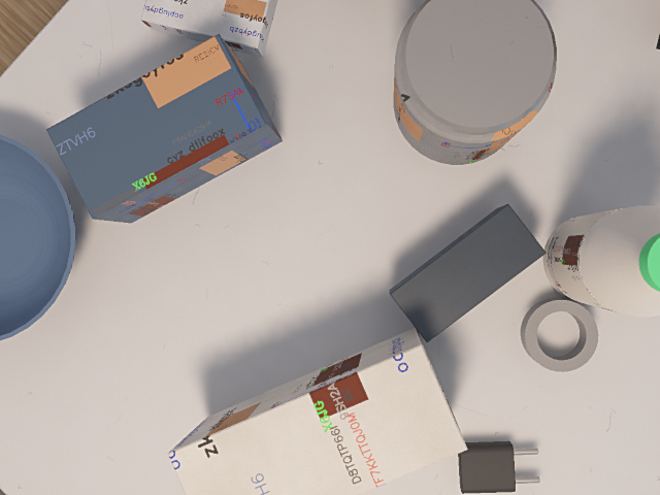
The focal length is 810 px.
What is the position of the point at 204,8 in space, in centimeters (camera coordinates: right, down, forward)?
(-8.4, -15.9, 54.2)

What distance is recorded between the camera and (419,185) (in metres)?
0.558

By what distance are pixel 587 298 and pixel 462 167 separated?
13.4 cm

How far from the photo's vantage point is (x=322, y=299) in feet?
1.844

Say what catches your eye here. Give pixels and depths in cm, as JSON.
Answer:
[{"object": "block", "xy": [466, 271], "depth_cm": 50.2}, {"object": "box", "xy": [327, 429], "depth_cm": 45.8}]

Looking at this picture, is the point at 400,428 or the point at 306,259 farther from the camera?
the point at 306,259

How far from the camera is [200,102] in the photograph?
49.0 cm

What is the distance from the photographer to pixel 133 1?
1.878ft

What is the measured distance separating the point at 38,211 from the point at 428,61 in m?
0.306

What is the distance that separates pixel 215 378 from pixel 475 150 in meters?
0.242

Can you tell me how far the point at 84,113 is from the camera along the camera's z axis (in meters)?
0.495

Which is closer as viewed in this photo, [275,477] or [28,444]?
[275,477]

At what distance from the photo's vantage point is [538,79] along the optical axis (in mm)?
417

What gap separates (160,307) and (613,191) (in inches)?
12.65

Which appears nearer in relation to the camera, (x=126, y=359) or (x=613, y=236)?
(x=613, y=236)

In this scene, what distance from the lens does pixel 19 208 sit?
57.3 cm

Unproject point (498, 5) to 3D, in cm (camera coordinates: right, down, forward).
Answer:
(8.7, -12.5, 41.9)

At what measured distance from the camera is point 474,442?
0.548 m
